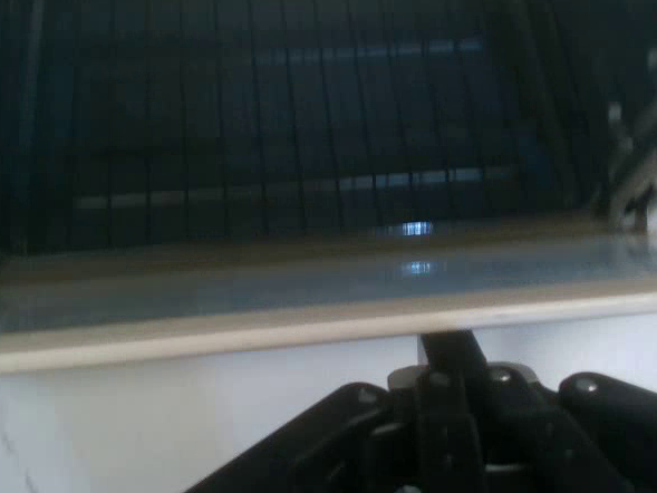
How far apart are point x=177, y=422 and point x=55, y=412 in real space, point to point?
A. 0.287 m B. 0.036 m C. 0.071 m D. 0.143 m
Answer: C. 0.071 m
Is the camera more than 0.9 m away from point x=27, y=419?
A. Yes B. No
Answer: B. No
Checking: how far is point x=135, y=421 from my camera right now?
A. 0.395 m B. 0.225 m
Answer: A. 0.395 m
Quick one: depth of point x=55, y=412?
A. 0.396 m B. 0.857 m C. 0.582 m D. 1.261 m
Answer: A. 0.396 m
